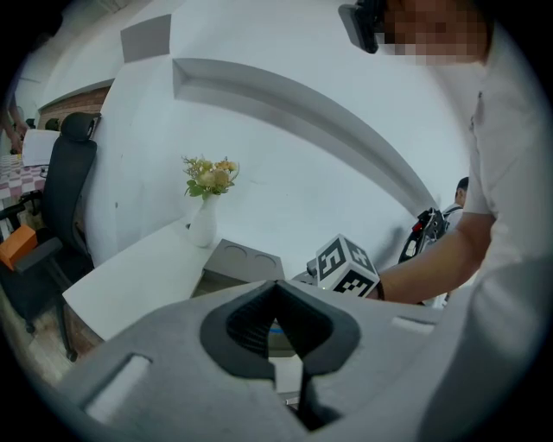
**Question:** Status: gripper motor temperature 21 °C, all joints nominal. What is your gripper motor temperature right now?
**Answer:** 21 °C

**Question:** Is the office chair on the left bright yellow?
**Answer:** No, the office chair is black.

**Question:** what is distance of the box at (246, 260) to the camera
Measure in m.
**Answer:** 0.424

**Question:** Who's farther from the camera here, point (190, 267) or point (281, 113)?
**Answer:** point (281, 113)

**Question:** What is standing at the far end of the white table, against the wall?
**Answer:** A white vase of flowers

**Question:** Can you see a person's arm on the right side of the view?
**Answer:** Yes, a person's arm is visible on the right.

